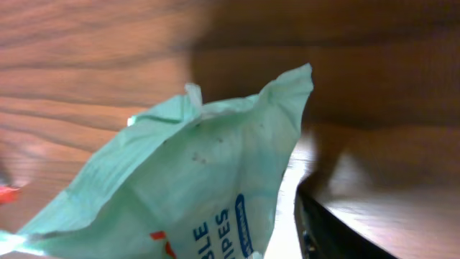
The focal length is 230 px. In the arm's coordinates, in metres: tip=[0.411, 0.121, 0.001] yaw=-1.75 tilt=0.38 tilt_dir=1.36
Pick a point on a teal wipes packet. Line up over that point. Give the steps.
Teal wipes packet: pixel (169, 196)
Spot straight below the gripper: (238, 193)
Gap right in the picture: about -0.005 m
Gap up in the picture: about 0.029 m
Picture right, in the arm's axes = (cos(yaw), sin(yaw)) = (cos(-1.75), sin(-1.75)) = (-0.178, -0.984)
Picture up, in the arm's axes = (-sin(yaw), cos(yaw)) = (0.984, -0.178)
Move = gap right * picture right + gap up * picture up = -0.005 * (-0.178, -0.984) + 0.029 * (0.984, -0.178) = (0.029, 0.000) m
Goal = tip + move = (0.411, 0.121) + (0.029, 0.000) = (0.440, 0.121) m
Distance to move = sqrt(0.029^2 + 0.000^2) = 0.029 m
Lined up before the move (within 0.02 m)? 0.029 >= 0.02, so no
